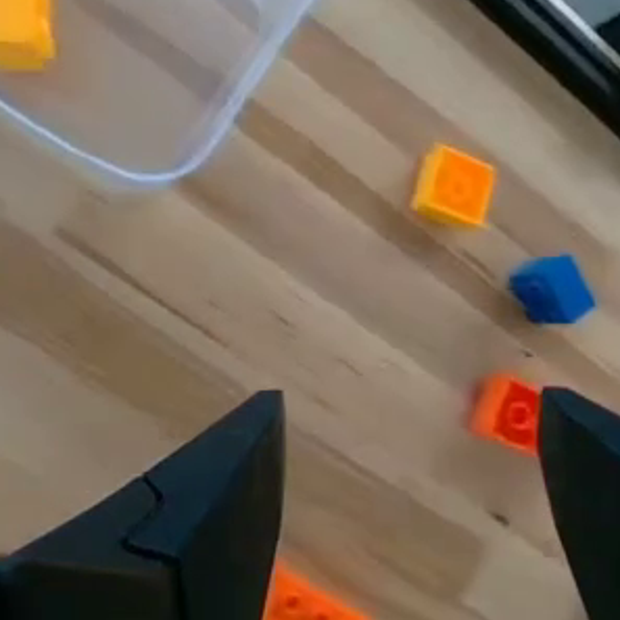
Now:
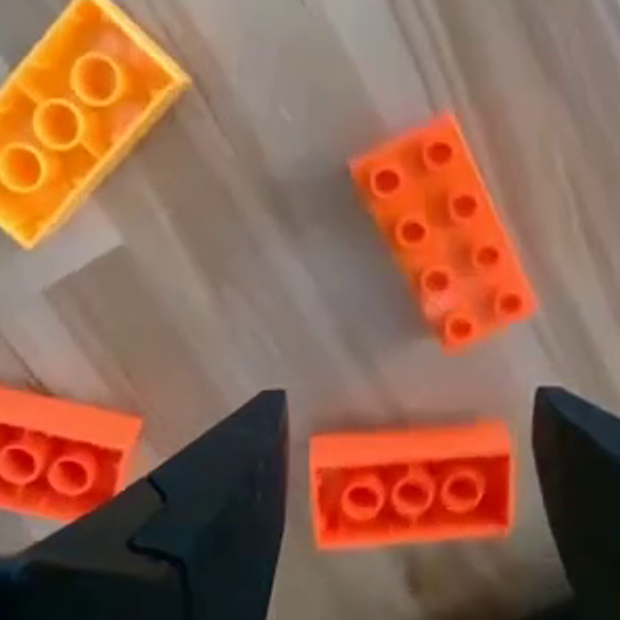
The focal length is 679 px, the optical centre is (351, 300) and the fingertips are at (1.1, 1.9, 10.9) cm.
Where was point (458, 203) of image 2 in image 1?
[316, 619]
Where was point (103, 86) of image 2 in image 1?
out of view
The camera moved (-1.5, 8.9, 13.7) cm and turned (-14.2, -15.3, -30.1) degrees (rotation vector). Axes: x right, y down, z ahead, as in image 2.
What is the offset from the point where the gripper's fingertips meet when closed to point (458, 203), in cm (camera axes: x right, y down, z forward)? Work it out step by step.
Match in image 1: (316, 619)
Lens distortion: small
Without the rotation = (316, 619) rotated by (14.2, 15.3, 30.1) degrees = (385, 427)
Parallax in y = 427 - 203 = 224 px
Pixels from centre = 427 - 300 = 127 px
Depth = (focal length · move down - pixels from centre · move ahead) / parallax = (679 · 8.9 - 127 · 13.7) / 224 = (6043.1 - 1739.9) / 224 = 4303.2 / 224 = 19.2 cm
Right of the camera = (x - centre x) · depth / focal length = (458 - 351) · 19.2 / 679 = 3.0 cm
Down from the camera = (y - centre y) · depth / focal length = (203 - 300) · 19.2 / 679 = -2.7 cm
From the fingertips = (right, down, depth) - fingertips = (3.0, -2.7, 19.2) - (1.1, 1.9, 10.9) = (1.9, -4.6, 8.3) cm
Between the fingers? no
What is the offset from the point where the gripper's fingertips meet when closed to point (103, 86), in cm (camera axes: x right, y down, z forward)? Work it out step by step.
Match in image 1: out of view, so can't triangulate
Estimated depth ≈ 18.0 cm
Right of the camera = (x - centre x) · depth / focal length = (103 - 351) · 18.0 / 679 = -6.6 cm
Down from the camera = (y - centre y) · depth / focal length = (86 - 300) · 18.0 / 679 = -5.7 cm
From the fingertips = (right, down, depth) - fingertips = (-6.6, -5.7, 18.0) - (1.1, 1.9, 10.9) = (-7.7, -7.6, 7.1) cm
Between the fingers? no
